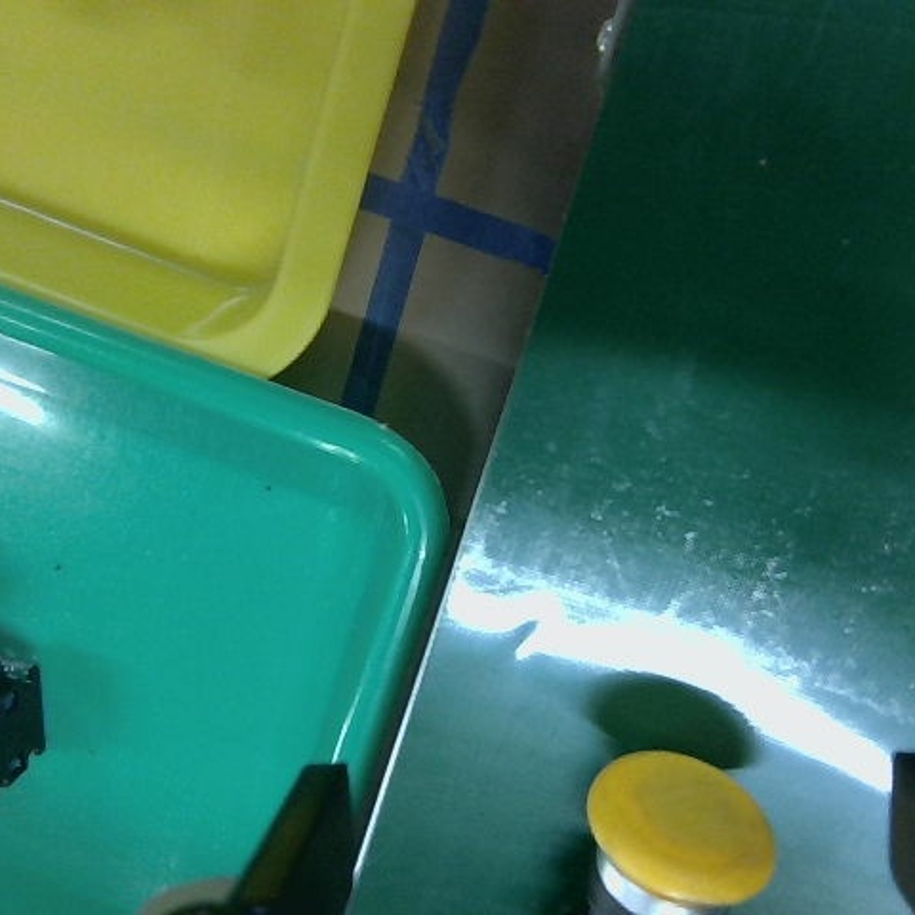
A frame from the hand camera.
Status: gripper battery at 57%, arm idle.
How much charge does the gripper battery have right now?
57%
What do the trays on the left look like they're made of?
They look like they're made of smooth, glossy plastic.
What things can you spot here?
Two trays, blue tape, a shiny green surface, a round-topped object, dark gripper parts
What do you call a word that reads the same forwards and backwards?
It's called a palindrome.
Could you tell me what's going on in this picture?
It's a close-up, tilted view of two colored trays beside a shiny dark green surface, with a round yellow-orange topped object near the bottom and blue tape crossing in the gap above.
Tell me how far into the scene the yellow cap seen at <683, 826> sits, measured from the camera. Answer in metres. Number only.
0.17
